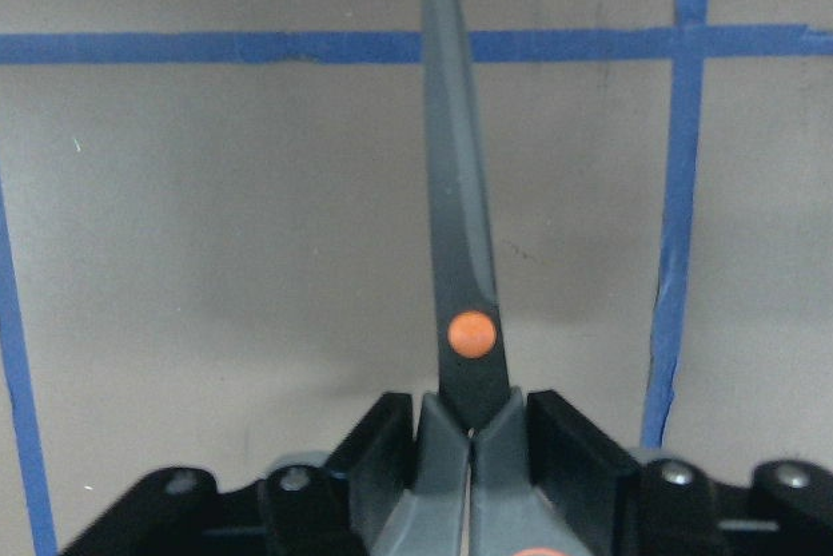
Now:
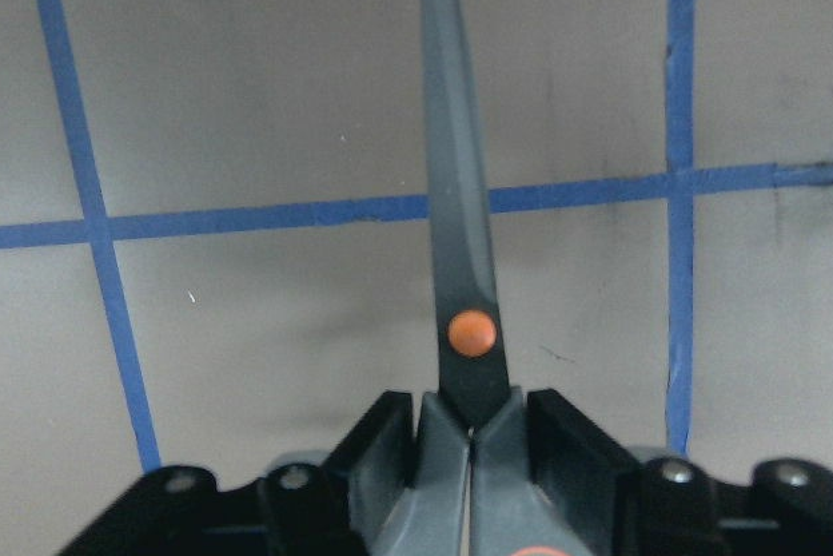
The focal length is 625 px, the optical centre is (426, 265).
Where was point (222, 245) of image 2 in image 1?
[119, 81]
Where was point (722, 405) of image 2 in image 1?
[721, 331]
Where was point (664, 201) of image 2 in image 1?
[668, 62]
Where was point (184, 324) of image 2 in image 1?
[67, 181]
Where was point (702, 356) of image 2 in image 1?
[701, 266]
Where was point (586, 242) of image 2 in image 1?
[570, 109]
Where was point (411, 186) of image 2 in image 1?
[360, 20]
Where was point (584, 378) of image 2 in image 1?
[556, 285]
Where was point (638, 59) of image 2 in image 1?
out of view
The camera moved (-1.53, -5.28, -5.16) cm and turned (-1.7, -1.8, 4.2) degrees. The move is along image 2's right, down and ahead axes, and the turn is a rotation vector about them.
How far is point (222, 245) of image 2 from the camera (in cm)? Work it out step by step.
In image 1: (119, 81)
Lens distortion: small
Corrected for the turn = (119, 81) rotated by (1.7, 1.8, -4.2) degrees = (127, 86)
Disparity in y = 86 - 245 = -159 px
Pixels from centre = 86 - 265 = -179 px
Depth = (focal length · move down - pixels from centre · move ahead) / disparity = (625 · (-5.28) - (-179) · (-5.16)) / (-159) = (-3300 - 923.64) / (-159) = -4223.64 / (-159) = 26.6 cm
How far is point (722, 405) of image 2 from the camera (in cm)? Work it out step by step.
In image 1: (721, 331)
Lens distortion: small
Corrected for the turn = (721, 331) rotated by (1.7, 1.8, -4.2) degrees = (748, 290)
Disparity in y = 290 - 405 = -115 px
Pixels from centre = 290 - 265 = 25 px
Depth = (focal length · move down - pixels from centre · move ahead) / disparity = (625 · (-5.28) - 25 · (-5.16)) / (-115) = (-3300 - (-129)) / (-115) = -3171 / (-115) = 27.6 cm
